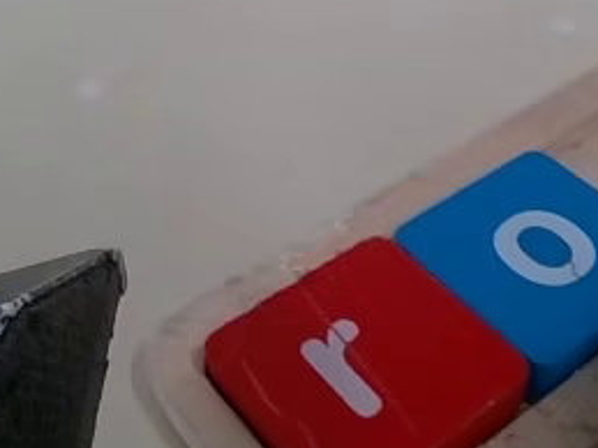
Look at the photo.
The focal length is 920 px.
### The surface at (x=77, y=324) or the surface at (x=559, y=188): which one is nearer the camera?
The surface at (x=77, y=324)

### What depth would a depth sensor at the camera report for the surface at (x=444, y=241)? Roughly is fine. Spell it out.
Thirteen centimetres

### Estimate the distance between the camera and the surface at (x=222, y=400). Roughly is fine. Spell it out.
Twelve centimetres

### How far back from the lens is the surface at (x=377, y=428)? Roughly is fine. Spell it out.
Eleven centimetres

